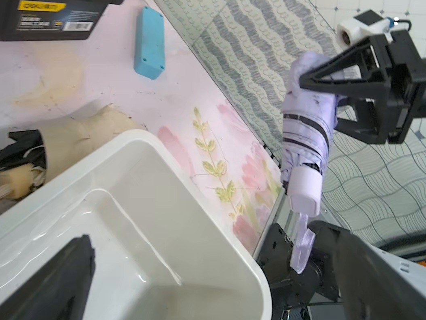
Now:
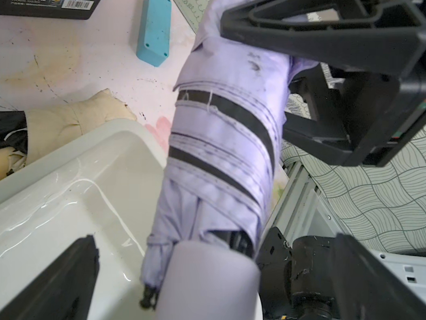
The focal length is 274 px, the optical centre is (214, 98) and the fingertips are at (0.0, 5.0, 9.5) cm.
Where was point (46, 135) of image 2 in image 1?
[62, 149]
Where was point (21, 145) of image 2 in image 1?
[40, 160]
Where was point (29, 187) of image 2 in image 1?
[52, 199]
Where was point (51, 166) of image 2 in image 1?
[72, 178]
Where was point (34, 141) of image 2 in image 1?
[52, 156]
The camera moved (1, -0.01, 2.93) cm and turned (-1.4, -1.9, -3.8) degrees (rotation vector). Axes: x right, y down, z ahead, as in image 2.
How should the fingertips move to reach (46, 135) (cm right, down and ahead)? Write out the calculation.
Match in image 1: (62, 149)
Lens distortion: small
Corrected for the turn = (62, 149) rotated by (1.4, 1.9, 3.8) degrees = (71, 132)
Shift in x = 71 - 46 = 25 px
Pixels from centre = 71 - 214 = -143 px
Depth = (focal length * move right - pixels from centre * move ahead) / shift = (274 * 1 - (-143) * 2.93) / 25 = (274 - (-418.99)) / 25 = 692.99 / 25 = 27.7 cm
Right of the camera ≈ -17.0 cm
Down from the camera ≈ 3.5 cm
From the fingertips = (right, down, depth) - fingertips = (-17.0, 3.5, 27.7) - (0.0, 5.0, 9.5) = (-17.0, -1.5, 18.2) cm
Is that point where the fingertips would close? no
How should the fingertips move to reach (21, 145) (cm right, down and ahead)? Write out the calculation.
Match in image 1: (40, 160)
Lens distortion: small
Corrected for the turn = (40, 160) rotated by (1.4, 1.9, 3.8) degrees = (50, 141)
Shift in x = 50 - 21 = 29 px
Pixels from centre = 50 - 214 = -164 px
Depth = (focal length * move right - pixels from centre * move ahead) / shift = (274 * 1 - (-164) * 2.93) / 29 = (274 - (-480.52)) / 29 = 754.52 / 29 = 26.0 cm
Right of the camera ≈ -18.3 cm
Down from the camera ≈ 4.2 cm
From the fingertips = (right, down, depth) - fingertips = (-18.3, 4.2, 26.0) - (0.0, 5.0, 9.5) = (-18.3, -0.8, 16.5) cm
Is that point where the fingertips would close? no
